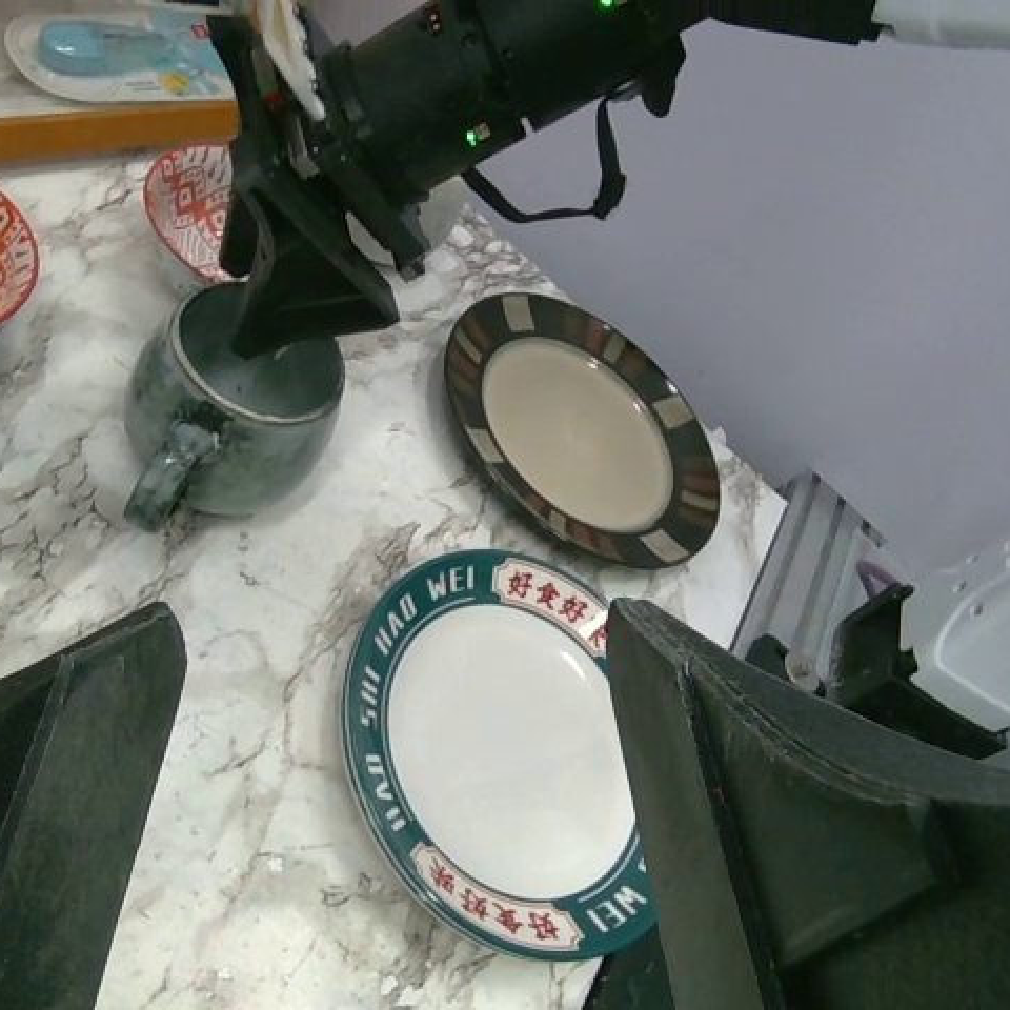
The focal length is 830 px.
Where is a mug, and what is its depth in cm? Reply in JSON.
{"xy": [226, 430], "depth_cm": 34.5}
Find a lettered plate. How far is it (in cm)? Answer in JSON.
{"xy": [478, 726], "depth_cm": 40.8}
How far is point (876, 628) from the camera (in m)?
0.420
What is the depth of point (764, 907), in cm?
8.1
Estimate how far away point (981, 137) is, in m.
0.516
